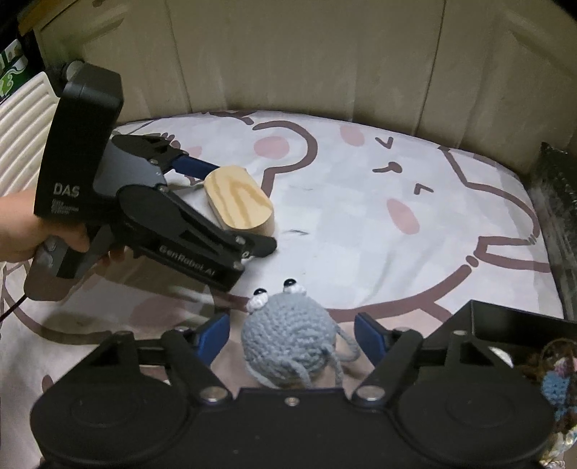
What's the camera's distance to the black box @ x=519, y=321? -> 117 mm.
Is the grey crocheted toy @ x=290, y=335 less than 50 mm from the camera? Return a boolean. -> False
In this photo, does point x=135, y=329 lie less than 76 mm from the point the shot was taken from? Return a boolean. -> False
Which one is more distant from the lens: point x=410, y=66 or point x=162, y=223? -> Point x=410, y=66, I'd say.
